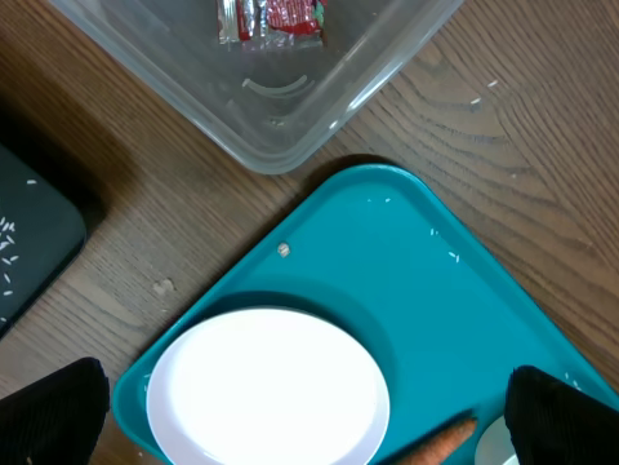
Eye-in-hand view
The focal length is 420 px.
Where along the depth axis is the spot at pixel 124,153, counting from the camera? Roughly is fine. 11 inches
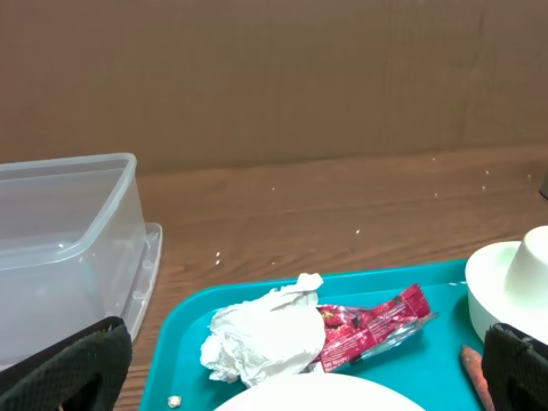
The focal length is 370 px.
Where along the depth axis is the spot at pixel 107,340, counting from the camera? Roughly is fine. 4 inches
